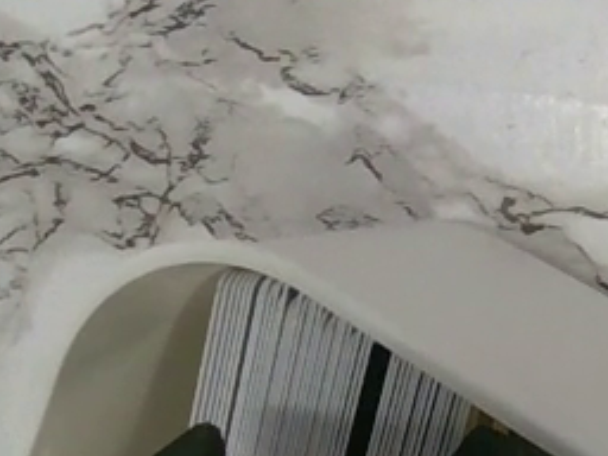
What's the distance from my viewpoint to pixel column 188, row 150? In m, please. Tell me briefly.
From where the picture was taken, pixel column 188, row 150 is about 0.231 m away.

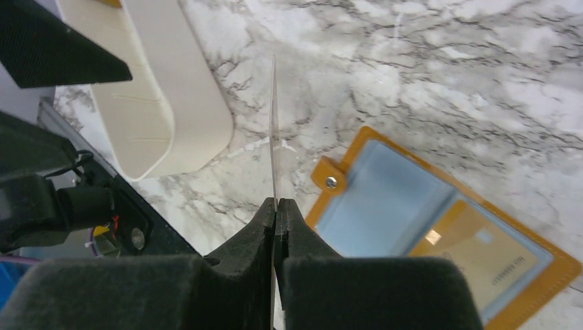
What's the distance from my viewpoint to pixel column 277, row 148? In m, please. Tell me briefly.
From where the picture was taken, pixel column 277, row 148 is about 0.288 m away.

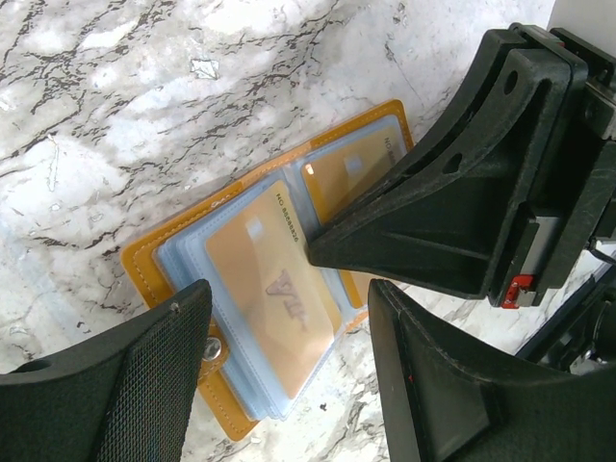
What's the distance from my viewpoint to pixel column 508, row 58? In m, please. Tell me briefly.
From where the picture was taken, pixel column 508, row 58 is about 0.143 m away.

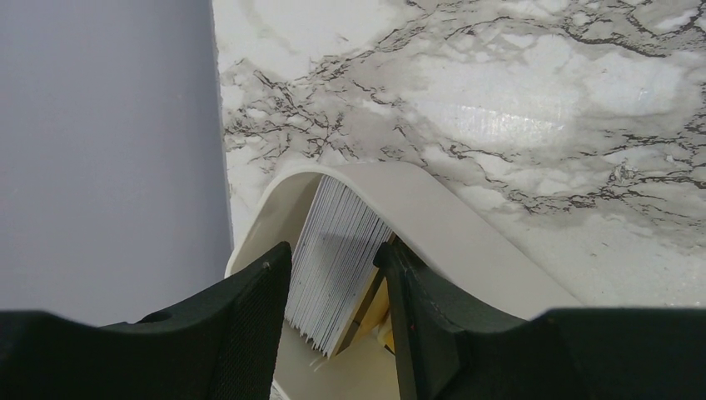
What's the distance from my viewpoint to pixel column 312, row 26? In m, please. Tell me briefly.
From where the picture was taken, pixel column 312, row 26 is about 0.217 m away.

